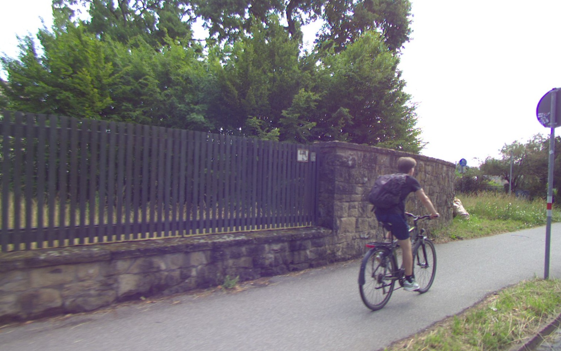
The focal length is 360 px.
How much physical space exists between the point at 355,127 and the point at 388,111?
7.65 ft

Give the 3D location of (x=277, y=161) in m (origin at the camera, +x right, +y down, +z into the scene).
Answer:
(-0.04, -0.21, 5.70)

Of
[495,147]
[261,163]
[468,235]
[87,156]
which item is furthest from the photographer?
[495,147]

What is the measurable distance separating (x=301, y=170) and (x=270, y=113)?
11726mm

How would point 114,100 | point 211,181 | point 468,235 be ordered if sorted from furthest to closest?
point 114,100 → point 468,235 → point 211,181

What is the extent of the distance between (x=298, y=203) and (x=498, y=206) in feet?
38.4

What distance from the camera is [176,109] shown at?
1636 centimetres

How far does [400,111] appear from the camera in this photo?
17.1 m

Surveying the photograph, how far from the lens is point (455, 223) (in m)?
11.1

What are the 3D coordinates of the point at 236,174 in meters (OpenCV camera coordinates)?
(-0.62, -0.01, 5.12)

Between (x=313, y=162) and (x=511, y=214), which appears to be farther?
(x=511, y=214)

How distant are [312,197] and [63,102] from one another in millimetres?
14478

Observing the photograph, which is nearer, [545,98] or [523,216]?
[545,98]

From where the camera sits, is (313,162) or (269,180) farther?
(313,162)

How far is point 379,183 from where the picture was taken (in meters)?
4.20

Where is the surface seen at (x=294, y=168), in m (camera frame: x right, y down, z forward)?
(0.22, -0.10, 5.84)

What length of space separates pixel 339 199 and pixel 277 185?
120cm

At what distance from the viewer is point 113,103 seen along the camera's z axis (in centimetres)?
1688

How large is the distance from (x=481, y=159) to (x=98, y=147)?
28.1 metres

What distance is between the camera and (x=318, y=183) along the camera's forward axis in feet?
20.3

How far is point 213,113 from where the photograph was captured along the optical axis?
15.8 meters

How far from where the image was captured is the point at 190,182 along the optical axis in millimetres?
4684

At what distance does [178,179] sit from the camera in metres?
4.57
